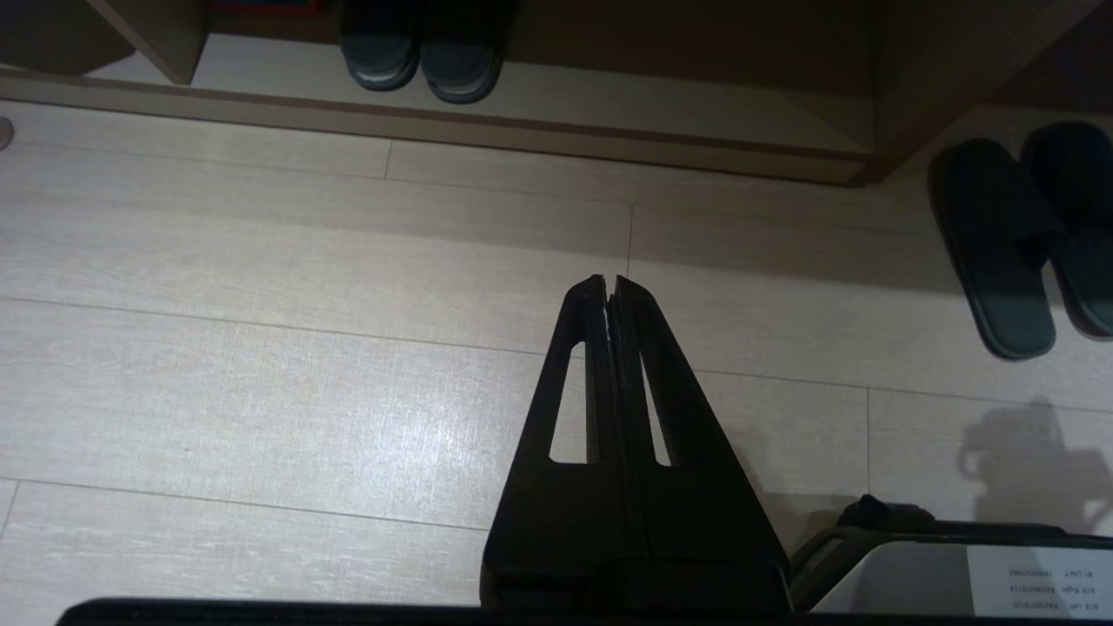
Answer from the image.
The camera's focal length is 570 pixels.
Along whichever side is longest, how long is the slipper seen at column 998, row 223?
A) 10.5 in
B) 2.6 in
C) 5.2 in
A
